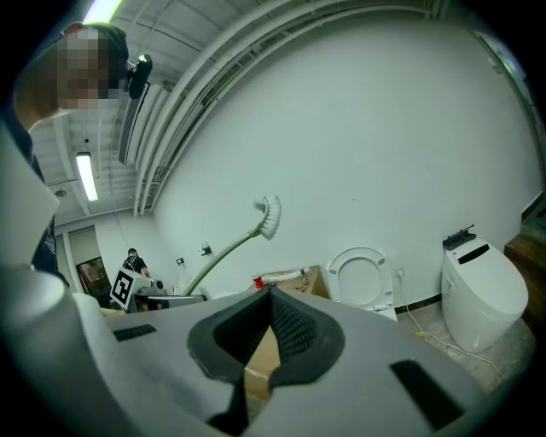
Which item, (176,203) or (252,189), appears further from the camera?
(176,203)

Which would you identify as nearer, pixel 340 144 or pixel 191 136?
pixel 340 144

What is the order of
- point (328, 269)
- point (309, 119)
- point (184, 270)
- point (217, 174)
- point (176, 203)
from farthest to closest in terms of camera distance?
point (184, 270) > point (176, 203) > point (217, 174) > point (309, 119) > point (328, 269)

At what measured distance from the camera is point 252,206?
1.106 m

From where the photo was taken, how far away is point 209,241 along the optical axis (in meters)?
1.500

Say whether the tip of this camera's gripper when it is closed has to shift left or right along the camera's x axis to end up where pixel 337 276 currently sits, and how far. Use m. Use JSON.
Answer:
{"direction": "right", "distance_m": 0.371}

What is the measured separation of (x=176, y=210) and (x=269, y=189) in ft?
5.646

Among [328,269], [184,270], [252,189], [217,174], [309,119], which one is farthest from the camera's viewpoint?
[184,270]

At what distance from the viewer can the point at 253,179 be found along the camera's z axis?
3.425 ft

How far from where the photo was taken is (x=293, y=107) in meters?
0.767

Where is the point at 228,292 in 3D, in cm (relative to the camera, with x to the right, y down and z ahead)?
(-59.8, 94.6, 154.8)

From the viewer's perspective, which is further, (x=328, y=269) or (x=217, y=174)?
(x=217, y=174)

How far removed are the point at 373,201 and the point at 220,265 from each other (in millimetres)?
1664

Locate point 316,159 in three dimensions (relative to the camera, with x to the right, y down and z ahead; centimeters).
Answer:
(29.9, -42.5, 79.5)

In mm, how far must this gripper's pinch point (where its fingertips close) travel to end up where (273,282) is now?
935

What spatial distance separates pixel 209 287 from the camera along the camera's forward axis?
1763 mm

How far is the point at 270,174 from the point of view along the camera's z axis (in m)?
0.969

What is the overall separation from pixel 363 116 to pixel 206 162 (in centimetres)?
147.7

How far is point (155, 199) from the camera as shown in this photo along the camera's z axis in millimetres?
2076

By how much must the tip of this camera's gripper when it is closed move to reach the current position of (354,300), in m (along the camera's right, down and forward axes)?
(0.485, 0.405, 0.504)

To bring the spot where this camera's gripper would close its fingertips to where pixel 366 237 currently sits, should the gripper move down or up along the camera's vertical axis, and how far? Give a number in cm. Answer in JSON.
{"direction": "down", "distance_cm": 5.3}

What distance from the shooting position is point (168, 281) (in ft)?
7.264

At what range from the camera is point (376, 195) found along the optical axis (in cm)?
67.2

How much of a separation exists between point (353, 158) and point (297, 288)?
2.999 ft

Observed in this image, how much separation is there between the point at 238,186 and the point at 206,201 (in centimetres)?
51.3

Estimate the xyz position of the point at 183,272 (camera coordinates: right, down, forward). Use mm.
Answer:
(-1767, 1011, 2158)

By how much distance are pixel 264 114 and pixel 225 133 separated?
0.447 metres
